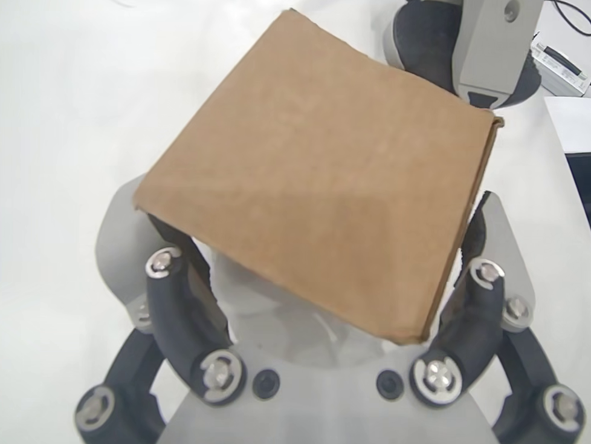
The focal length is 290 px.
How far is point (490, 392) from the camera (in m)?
0.14
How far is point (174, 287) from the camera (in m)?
0.07
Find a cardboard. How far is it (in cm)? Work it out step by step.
Location: (329, 169)
Endpoints: (202, 105), (461, 238)
Apparent span = √((461 − 202)² + (238 − 105)²) = 291 px
Real span ≈ 8.4 cm
Distance from the camera = focal length × real span ÷ apparent span = 290 × 8.4 ÷ 291 = 8.4 cm
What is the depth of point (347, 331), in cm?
13.9
